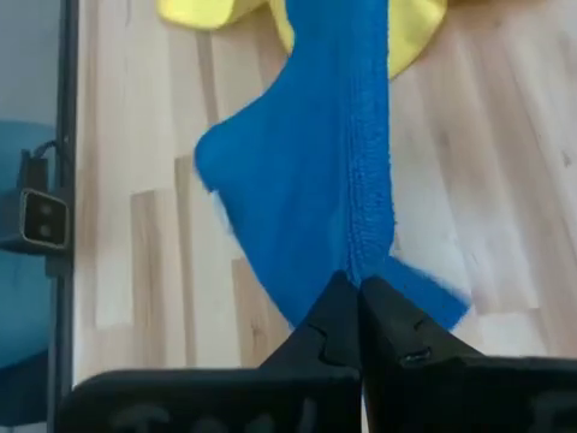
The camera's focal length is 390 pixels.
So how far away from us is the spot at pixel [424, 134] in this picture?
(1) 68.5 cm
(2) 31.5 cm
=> 2
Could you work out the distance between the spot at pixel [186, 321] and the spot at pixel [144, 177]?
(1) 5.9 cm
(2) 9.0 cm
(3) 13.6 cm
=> 3
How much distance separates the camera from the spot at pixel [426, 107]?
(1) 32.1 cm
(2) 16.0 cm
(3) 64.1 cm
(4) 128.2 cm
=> 1
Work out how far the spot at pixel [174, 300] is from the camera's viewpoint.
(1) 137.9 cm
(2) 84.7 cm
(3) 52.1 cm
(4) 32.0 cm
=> 4
